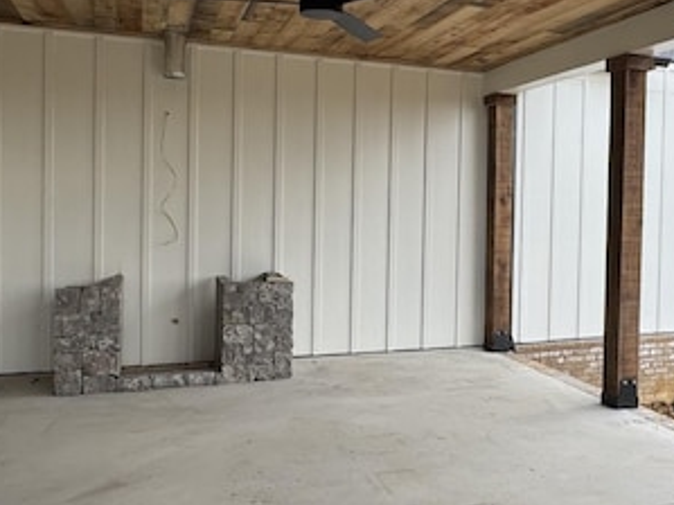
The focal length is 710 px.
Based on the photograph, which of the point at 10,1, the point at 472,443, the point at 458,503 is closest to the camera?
the point at 458,503

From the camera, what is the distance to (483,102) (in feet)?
23.3

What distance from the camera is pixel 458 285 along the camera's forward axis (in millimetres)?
7244

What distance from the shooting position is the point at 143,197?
641 centimetres

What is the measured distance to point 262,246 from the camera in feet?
21.9

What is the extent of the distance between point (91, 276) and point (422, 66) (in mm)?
3573

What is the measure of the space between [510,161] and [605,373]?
248cm

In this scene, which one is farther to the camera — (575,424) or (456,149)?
(456,149)

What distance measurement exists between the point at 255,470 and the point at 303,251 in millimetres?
2869

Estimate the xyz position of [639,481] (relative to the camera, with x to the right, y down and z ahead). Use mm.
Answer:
(1708, 1285, 3905)

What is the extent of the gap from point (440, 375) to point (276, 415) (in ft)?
5.59

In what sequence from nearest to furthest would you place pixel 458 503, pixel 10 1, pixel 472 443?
pixel 458 503
pixel 472 443
pixel 10 1

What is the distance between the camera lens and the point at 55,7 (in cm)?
551

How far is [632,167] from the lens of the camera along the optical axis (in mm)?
5083

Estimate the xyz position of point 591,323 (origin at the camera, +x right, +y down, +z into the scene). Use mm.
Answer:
(2800, 771, 7561)

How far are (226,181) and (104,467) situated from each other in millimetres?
2956

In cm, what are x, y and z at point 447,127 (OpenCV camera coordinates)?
(113, -127, 705)

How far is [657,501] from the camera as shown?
11.9 ft

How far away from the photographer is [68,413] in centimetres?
532

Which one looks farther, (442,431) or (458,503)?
(442,431)

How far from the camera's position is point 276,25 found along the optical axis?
18.6 feet

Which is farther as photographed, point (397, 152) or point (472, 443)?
point (397, 152)

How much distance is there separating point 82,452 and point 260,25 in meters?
3.33
